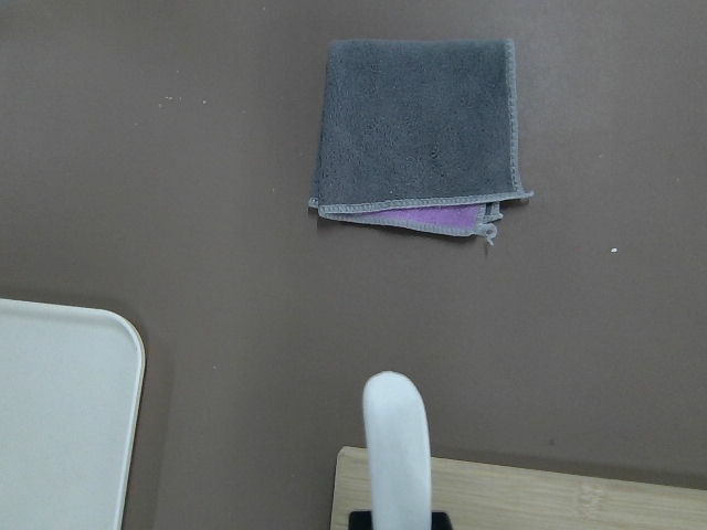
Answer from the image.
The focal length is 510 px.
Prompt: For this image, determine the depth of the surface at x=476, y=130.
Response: I'd estimate 0.328m.

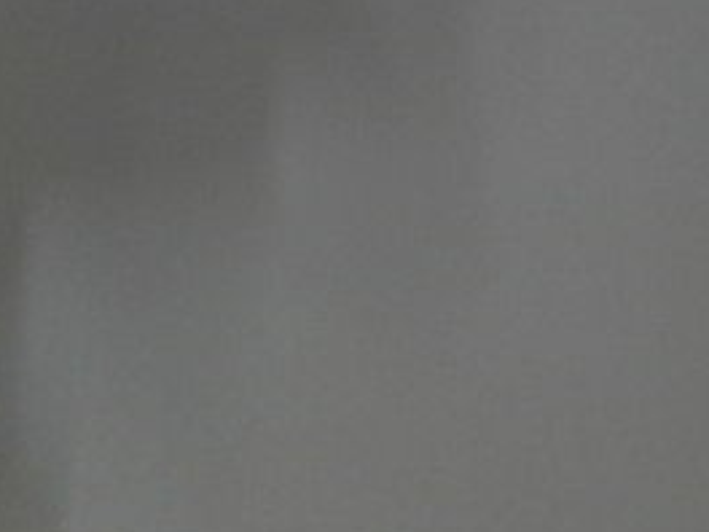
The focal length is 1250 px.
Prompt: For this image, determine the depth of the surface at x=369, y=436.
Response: I'd estimate 0.318m.

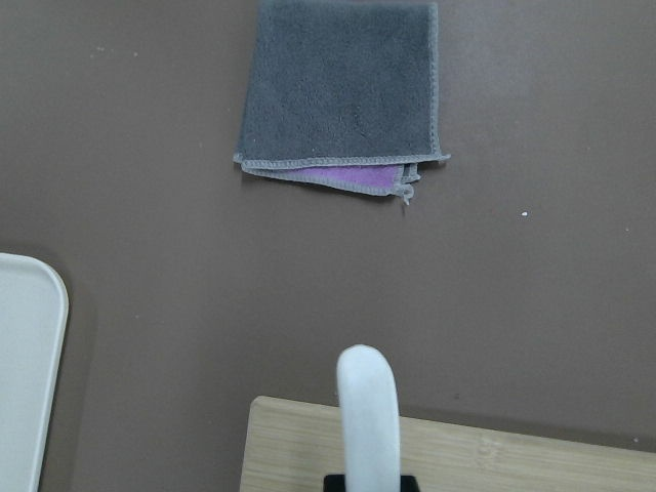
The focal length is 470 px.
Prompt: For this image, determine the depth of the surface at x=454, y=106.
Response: I'd estimate 0.315m.

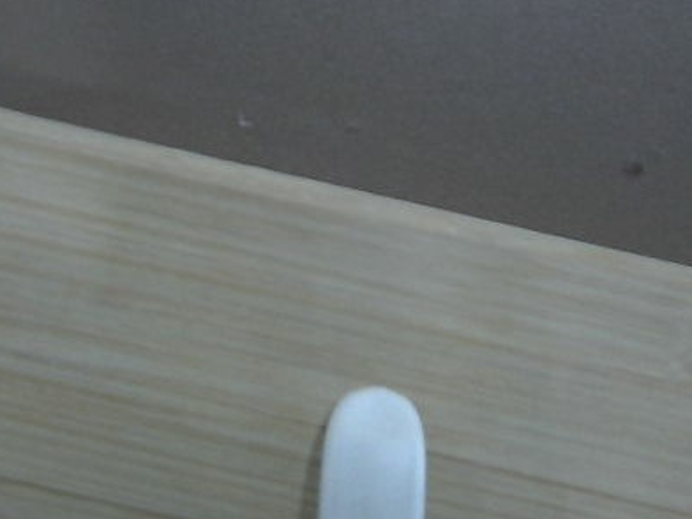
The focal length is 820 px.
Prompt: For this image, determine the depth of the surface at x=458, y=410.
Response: I'd estimate 0.147m.

